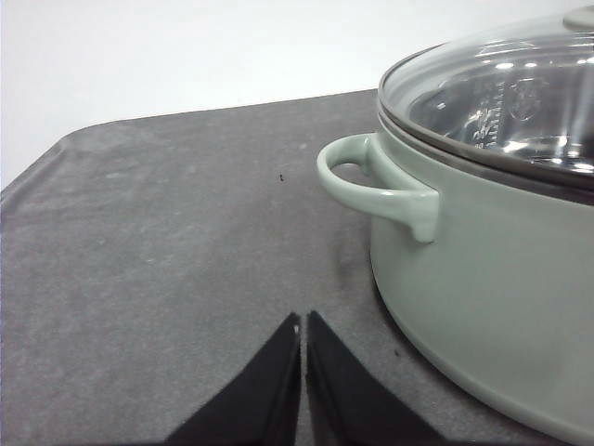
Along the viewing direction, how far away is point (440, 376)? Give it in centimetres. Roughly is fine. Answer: 24 centimetres
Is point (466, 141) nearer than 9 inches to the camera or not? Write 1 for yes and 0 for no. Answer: 0
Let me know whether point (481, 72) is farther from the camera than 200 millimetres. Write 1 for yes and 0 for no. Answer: 1
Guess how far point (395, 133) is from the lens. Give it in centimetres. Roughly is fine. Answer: 20 centimetres
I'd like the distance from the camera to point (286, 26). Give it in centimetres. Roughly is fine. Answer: 67 centimetres
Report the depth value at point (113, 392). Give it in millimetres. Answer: 259 millimetres
